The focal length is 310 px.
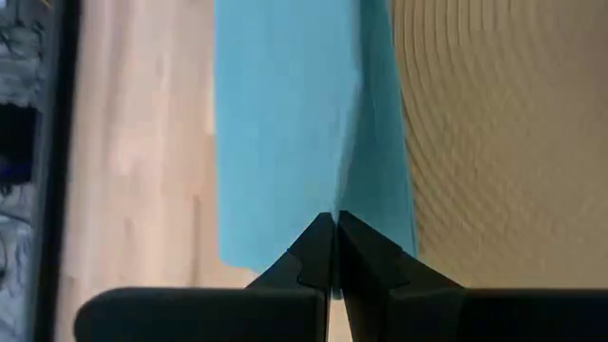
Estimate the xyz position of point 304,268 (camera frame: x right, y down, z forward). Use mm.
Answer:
(0, 20, 66)

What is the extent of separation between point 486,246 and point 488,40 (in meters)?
0.091

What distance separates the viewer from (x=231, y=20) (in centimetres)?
20.1

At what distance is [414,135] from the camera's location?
15.0cm

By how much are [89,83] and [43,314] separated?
0.235 meters

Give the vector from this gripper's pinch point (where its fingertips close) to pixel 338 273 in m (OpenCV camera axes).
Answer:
(0.000, 0.011, -0.017)

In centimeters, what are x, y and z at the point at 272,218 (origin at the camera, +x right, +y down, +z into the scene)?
(-2.0, 2.6, 18.1)

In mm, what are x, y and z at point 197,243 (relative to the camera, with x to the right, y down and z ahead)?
(-78, 49, 219)

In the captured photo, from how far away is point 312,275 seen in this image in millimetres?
63

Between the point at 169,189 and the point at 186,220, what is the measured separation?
30 mm

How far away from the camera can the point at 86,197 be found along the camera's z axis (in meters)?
0.291

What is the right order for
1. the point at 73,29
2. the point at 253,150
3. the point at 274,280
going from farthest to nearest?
the point at 73,29, the point at 253,150, the point at 274,280

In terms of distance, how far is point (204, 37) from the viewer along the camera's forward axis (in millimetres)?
224

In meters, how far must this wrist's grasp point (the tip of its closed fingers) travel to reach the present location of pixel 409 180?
0.059

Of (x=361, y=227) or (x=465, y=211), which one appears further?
(x=465, y=211)

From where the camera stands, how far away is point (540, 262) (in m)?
0.124

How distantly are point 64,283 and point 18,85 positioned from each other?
8.305 ft

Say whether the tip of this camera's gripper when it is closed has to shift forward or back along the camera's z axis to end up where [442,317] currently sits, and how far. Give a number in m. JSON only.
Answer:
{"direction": "back", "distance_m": 0.071}

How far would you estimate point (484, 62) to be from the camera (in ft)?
0.448

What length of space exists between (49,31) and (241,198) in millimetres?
290

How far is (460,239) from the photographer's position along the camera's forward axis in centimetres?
13.8

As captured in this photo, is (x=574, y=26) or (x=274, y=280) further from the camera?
(x=574, y=26)

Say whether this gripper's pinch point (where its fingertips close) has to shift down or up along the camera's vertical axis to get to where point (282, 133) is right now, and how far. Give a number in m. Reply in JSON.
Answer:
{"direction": "up", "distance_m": 0.043}

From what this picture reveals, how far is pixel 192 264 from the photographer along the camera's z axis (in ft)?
0.723

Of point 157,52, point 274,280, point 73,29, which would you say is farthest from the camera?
point 73,29

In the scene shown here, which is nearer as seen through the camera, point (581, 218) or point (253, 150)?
point (581, 218)

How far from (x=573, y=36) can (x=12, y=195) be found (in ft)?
10.220
